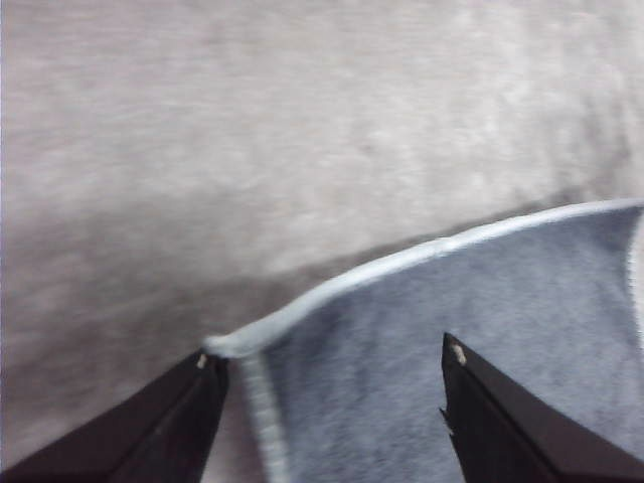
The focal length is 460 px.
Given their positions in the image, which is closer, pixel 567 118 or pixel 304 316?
pixel 304 316

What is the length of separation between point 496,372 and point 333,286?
6.4 cm

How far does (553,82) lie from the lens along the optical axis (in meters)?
0.241

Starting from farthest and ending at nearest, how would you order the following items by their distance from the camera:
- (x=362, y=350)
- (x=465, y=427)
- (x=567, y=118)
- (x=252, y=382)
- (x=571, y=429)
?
(x=567, y=118), (x=362, y=350), (x=252, y=382), (x=465, y=427), (x=571, y=429)

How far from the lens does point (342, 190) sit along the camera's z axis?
161mm

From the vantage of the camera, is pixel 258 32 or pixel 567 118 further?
pixel 567 118

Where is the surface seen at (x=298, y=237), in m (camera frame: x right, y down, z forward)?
(-0.012, -0.001, 0.149)

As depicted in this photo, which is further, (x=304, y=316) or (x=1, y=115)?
(x=304, y=316)

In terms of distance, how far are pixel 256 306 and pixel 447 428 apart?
0.090 m

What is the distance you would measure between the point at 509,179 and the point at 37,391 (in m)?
0.193

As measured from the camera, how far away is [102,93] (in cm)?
12.2

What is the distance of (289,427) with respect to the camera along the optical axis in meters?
0.139

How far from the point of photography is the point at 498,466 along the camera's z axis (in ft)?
0.294

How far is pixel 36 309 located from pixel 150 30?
8.2cm

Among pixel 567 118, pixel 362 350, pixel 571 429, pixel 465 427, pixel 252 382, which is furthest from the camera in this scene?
pixel 567 118

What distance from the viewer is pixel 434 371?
0.566 feet

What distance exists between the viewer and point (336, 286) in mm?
154

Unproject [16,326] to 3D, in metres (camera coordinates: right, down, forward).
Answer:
(-0.074, 0.020, 0.106)

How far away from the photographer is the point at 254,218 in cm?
14.1

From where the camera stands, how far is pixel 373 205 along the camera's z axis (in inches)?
6.58

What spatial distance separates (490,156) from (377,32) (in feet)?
0.242

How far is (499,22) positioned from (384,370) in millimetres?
174

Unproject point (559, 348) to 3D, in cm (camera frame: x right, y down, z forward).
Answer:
(10.5, 5.1, 21.6)
